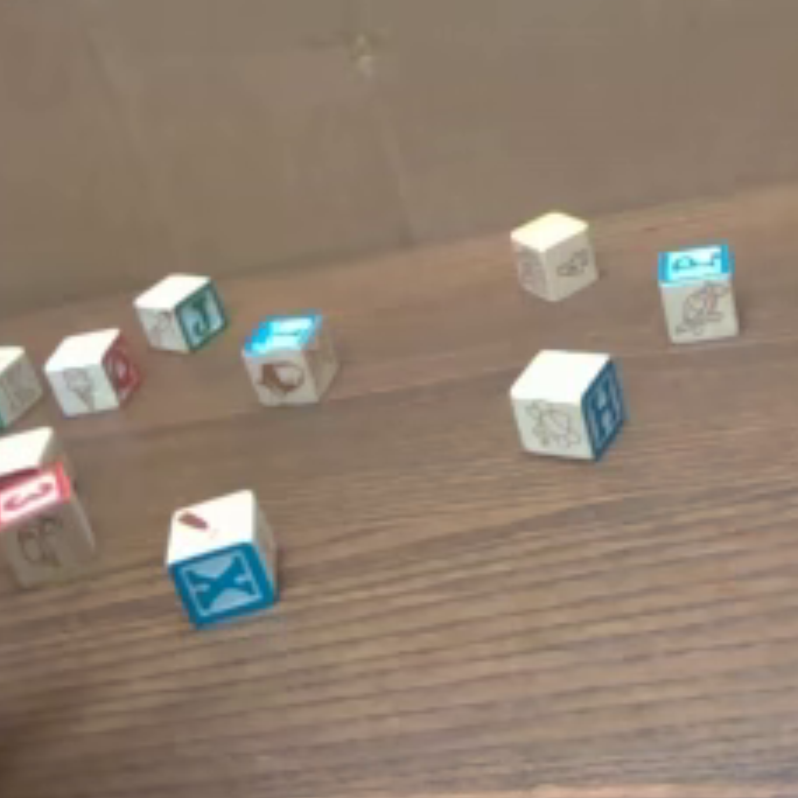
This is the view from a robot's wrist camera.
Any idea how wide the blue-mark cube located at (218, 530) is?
3.7 cm or so.

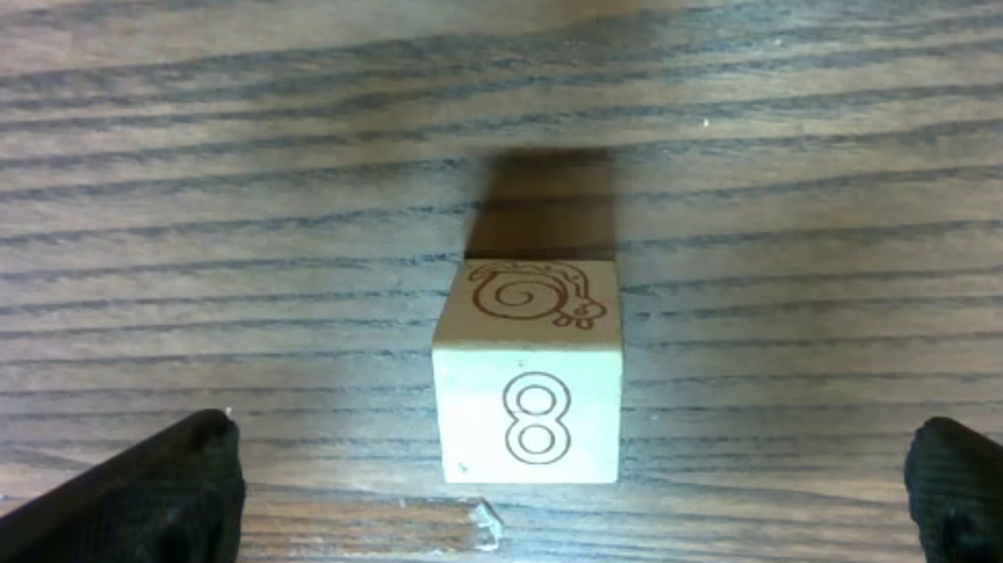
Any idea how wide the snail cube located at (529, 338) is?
2.9 cm or so.

